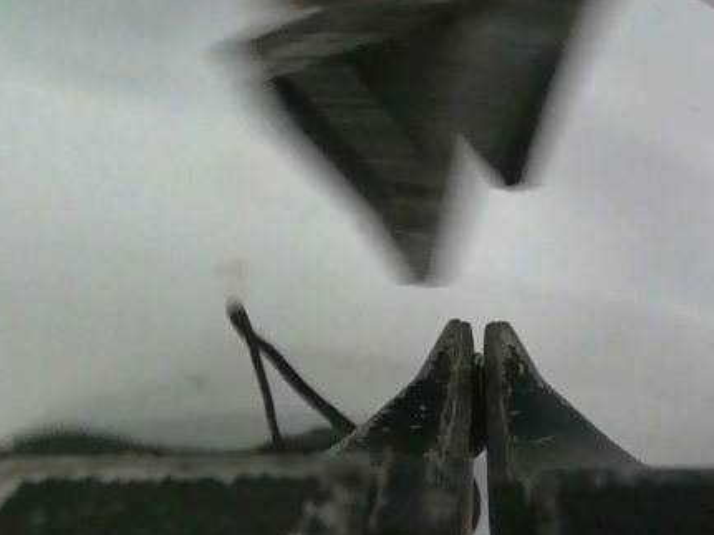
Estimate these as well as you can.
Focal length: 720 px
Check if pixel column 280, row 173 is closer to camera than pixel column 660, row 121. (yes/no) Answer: Yes.
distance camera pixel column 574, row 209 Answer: 58 cm.
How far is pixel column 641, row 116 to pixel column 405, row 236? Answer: 52 cm.
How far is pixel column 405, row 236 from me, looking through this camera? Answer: 21 cm.
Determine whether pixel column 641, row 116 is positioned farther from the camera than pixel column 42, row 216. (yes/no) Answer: Yes.
